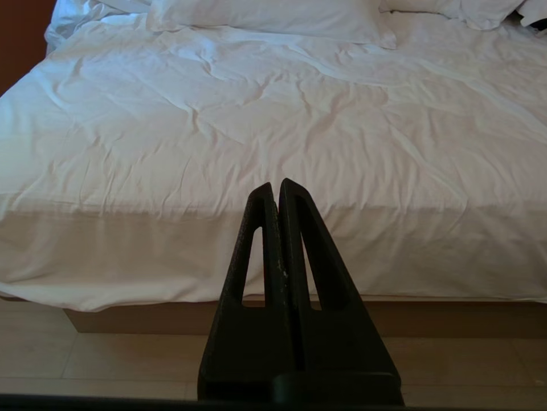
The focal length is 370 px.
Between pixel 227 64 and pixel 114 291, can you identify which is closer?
pixel 114 291

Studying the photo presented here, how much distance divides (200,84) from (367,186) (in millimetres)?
519

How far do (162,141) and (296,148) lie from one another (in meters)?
0.27

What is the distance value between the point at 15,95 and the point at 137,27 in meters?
0.53

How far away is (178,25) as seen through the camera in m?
1.22

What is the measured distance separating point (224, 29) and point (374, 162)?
795 mm

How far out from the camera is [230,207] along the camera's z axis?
0.65 meters

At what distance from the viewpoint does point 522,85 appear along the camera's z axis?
3.118ft

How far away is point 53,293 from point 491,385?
109.4 centimetres

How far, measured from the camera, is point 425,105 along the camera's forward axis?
865 mm

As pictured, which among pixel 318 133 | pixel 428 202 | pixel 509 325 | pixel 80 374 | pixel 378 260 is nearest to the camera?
pixel 428 202

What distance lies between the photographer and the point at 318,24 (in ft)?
3.83

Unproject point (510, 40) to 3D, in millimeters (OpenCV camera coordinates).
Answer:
(717, -500, 1188)

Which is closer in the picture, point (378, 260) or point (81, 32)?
point (378, 260)

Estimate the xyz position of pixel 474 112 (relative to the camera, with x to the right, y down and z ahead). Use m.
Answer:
(0.437, -0.204, 0.848)

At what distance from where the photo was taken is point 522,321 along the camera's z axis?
102.5 cm

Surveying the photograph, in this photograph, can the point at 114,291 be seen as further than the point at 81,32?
No

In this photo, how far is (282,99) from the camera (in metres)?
0.87

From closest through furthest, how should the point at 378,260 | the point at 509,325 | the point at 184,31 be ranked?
the point at 378,260, the point at 509,325, the point at 184,31

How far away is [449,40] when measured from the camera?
46.65 inches

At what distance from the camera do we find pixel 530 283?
2.449 feet

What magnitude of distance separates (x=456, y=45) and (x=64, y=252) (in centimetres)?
120.4

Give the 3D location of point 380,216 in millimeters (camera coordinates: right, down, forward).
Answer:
(183, 19, 662)
